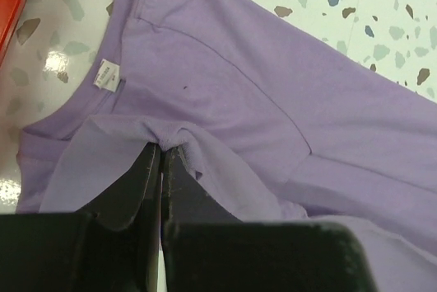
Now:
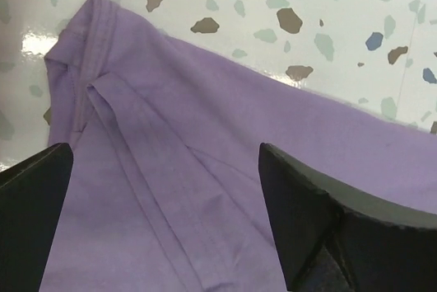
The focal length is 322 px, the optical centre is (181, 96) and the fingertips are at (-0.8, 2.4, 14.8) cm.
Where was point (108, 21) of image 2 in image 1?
out of view
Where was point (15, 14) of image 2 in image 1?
out of view
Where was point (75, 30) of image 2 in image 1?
out of view
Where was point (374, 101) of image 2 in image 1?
[332, 41]
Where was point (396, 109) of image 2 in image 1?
[346, 50]
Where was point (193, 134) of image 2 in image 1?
[210, 37]
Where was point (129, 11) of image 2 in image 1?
out of view
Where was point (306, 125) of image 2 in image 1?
[286, 48]
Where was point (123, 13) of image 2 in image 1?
out of view
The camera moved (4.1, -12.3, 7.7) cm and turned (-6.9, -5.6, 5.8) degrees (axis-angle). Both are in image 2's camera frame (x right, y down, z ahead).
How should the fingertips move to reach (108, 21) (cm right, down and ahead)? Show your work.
Match in image 1: out of view, so can't triangulate
Depth by eye ≈ 20.2 cm
Right of the camera = (x - centre x) · depth / focal length = (108 - 181) · 20.2 / 322 = -4.6 cm
Down from the camera = (y - centre y) · depth / focal length = (21 - 96) · 20.2 / 322 = -4.7 cm
Offset = (right, down, depth) - fingertips = (-4.6, -4.7, 20.2) - (-0.8, 2.4, 14.8) = (-3.8, -7.1, 5.4) cm
Between the fingers? no
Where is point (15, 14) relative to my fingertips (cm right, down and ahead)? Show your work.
Match in image 1: out of view, so can't triangulate
Depth by eye ≈ 20.3 cm
Right of the camera = (x - centre x) · depth / focal length = (15 - 181) · 20.3 / 322 = -10.5 cm
Down from the camera = (y - centre y) · depth / focal length = (14 - 96) · 20.3 / 322 = -5.2 cm
Offset = (right, down, depth) - fingertips = (-10.5, -5.2, 20.3) - (-0.8, 2.4, 14.8) = (-9.7, -7.6, 5.5) cm
Between the fingers? no
